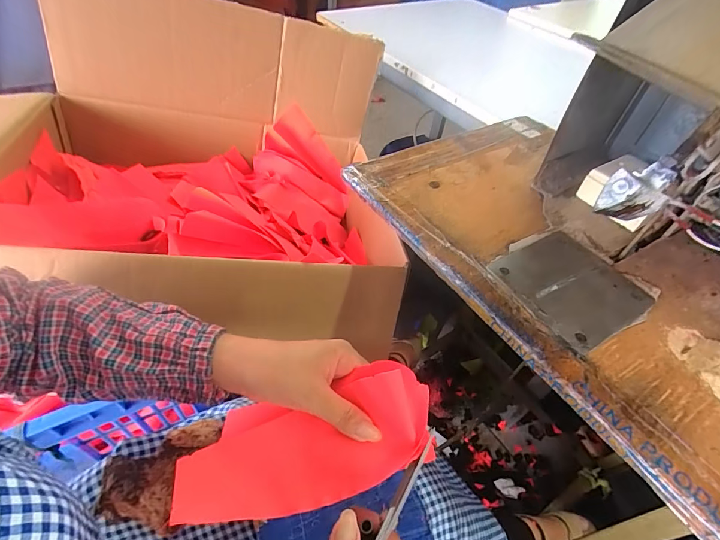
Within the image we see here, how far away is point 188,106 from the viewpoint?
0.71 meters

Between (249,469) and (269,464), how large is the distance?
16mm

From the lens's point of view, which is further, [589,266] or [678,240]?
[678,240]

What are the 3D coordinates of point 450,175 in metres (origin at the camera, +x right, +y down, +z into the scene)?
(0.125, -0.132, 0.527)

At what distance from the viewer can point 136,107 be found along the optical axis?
2.154 feet

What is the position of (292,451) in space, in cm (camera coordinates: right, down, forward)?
(-5.4, 14.4, 30.1)

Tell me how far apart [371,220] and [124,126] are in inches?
19.39

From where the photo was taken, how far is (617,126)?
538mm

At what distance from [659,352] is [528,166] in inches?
11.91

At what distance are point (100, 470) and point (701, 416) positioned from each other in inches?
20.16

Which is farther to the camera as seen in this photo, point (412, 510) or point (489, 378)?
point (489, 378)

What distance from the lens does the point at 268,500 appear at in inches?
11.20

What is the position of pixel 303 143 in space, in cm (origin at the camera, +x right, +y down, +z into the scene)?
(-11.3, -25.5, 76.5)

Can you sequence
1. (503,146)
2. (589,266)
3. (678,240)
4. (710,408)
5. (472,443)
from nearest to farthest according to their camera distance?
(710,408)
(589,266)
(678,240)
(503,146)
(472,443)

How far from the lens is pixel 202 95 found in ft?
2.33

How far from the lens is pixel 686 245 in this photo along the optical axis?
462 mm

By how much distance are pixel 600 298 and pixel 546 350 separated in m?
0.10

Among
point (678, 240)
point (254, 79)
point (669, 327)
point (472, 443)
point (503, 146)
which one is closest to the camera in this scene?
point (669, 327)

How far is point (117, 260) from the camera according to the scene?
415 mm

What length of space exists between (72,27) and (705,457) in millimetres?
963

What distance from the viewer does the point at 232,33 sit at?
2.103 ft

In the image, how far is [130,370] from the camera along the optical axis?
30.0 cm

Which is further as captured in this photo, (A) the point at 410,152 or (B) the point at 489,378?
(B) the point at 489,378
